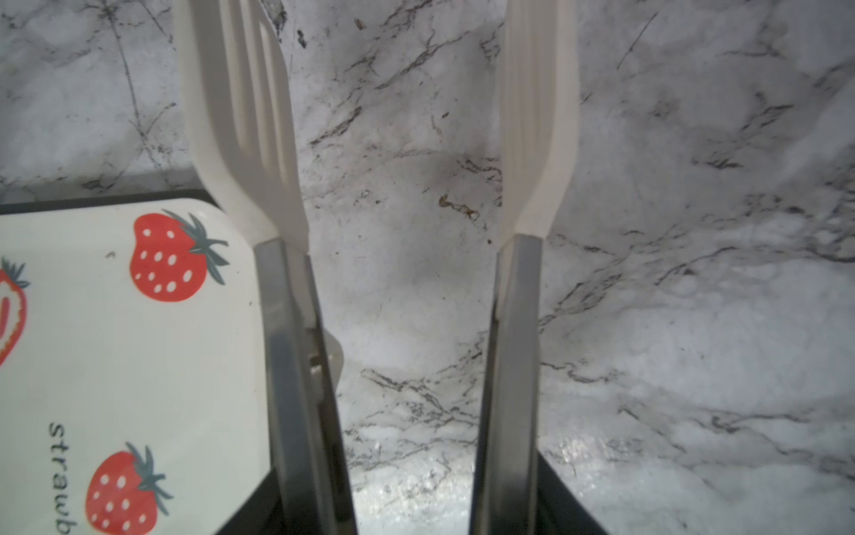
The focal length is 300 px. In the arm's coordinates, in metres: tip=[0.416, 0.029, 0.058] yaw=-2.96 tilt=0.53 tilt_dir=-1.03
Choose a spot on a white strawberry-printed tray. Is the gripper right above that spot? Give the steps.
White strawberry-printed tray: at (135, 448)
Spot straight below the gripper: (431, 375)
Error right in the image: about -0.171 m
Error up in the image: about -0.051 m
Image right, in the arm's axes = (cos(yaw), sin(yaw)) = (cos(-2.96), sin(-2.96)) = (-0.984, -0.181)
Image up, in the arm's axes = (-sin(yaw), cos(yaw)) = (0.181, -0.984)
Move = error right * image right + error up * image up = -0.171 * (-0.984, -0.181) + (-0.051) * (0.181, -0.984) = (0.159, 0.081) m
New position = tip + move = (0.416, 0.029) + (0.159, 0.081) = (0.575, 0.110) m
Distance to move = sqrt(0.159^2 + 0.081^2) = 0.178 m
Lined up (within 0.02 m)? 0.178 >= 0.02, so no
